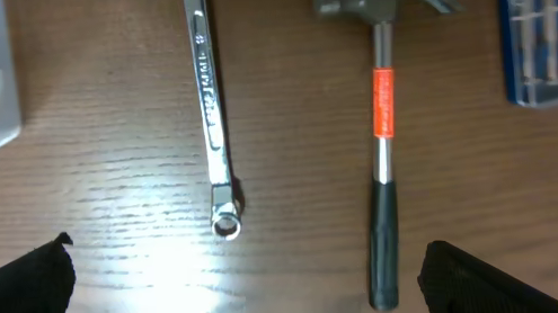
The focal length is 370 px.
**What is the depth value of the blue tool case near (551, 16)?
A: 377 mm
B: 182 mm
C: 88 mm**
B

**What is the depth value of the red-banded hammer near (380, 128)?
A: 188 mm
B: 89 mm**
A

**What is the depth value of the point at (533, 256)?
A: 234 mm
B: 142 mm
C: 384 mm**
A

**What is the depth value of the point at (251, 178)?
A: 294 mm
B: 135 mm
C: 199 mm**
C

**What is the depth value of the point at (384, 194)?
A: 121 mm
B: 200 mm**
B

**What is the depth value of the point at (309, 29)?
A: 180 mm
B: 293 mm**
A

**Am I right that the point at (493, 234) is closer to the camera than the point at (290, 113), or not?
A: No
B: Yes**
A

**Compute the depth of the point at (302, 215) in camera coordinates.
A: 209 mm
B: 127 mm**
A

